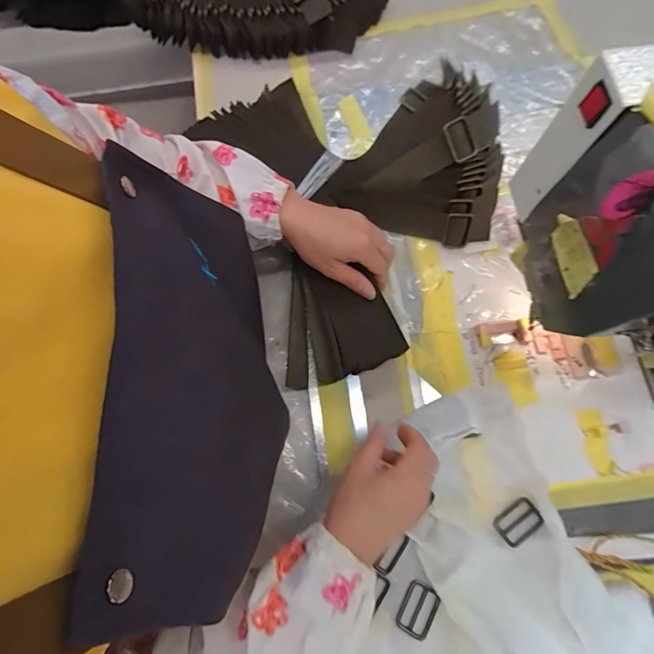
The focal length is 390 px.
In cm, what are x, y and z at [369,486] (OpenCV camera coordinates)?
(3.2, 12.0, 29.6)

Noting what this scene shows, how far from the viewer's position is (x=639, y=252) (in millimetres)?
220

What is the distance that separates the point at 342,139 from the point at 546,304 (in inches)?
12.73

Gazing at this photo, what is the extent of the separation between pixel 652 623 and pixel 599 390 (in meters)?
0.204

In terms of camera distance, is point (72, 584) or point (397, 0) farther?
point (397, 0)

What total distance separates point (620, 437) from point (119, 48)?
919 millimetres

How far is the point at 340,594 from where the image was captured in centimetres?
26.0

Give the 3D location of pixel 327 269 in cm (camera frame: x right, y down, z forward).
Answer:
(0.0, -5.7, 38.8)

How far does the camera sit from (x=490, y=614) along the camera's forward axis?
335 millimetres

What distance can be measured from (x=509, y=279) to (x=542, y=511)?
0.243 m

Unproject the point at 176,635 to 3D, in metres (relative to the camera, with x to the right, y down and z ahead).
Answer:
(-0.102, 0.210, 0.267)

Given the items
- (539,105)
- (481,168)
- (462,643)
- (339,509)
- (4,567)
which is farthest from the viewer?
(539,105)

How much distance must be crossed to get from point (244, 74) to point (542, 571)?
26.65 inches

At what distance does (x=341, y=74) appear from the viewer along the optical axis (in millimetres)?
536

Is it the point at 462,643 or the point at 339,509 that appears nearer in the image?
the point at 339,509

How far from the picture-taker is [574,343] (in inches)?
16.78

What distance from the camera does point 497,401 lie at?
14.64 inches

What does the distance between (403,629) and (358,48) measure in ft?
2.280

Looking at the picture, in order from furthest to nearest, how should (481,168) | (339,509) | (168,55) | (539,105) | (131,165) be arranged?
(168,55) → (539,105) → (481,168) → (339,509) → (131,165)

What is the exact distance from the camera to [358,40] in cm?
55.8

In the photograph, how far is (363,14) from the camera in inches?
20.86

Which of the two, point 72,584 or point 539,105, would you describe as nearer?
point 72,584

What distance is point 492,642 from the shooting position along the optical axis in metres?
0.330
